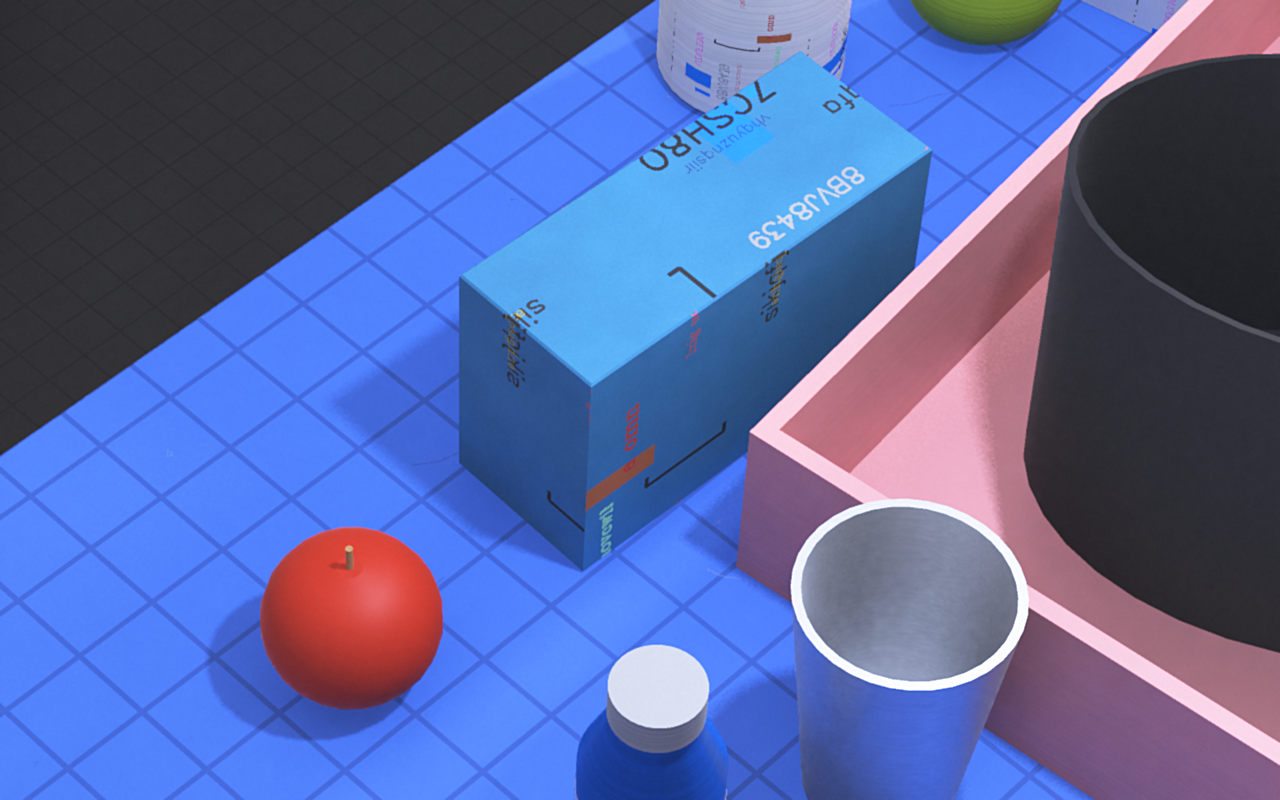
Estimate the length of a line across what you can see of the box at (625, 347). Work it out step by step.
Actual size ≈ 19.7 cm
Edges: (463, 465), (915, 137)
Apparent size = √((915 − 463)² + (465 − 137)²) = 558 px
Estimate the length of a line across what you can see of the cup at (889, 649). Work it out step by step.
Actual size ≈ 6.8 cm
Edges: (795, 649), (1014, 649)
Apparent size = 1014 − 795 = 219 px
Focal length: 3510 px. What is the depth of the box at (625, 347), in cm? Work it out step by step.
Depth = focal length × actual size / apparent size = 3510 × 19.7 / 558 = 123.9 cm
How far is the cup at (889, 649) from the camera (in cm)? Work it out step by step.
Depth = focal length × actual size / apparent size = 3510 × 6.8 / 219 = 109.0 cm
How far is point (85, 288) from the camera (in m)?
2.48
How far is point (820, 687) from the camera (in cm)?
109.7
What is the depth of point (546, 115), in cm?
136.6
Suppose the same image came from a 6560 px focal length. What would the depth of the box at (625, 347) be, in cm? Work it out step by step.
Depth = focal length × actual size / apparent size = 6560 × 19.7 / 558 = 231.6 cm
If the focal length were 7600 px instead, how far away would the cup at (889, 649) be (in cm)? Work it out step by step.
Depth = focal length × actual size / apparent size = 7600 × 6.8 / 219 = 236.0 cm
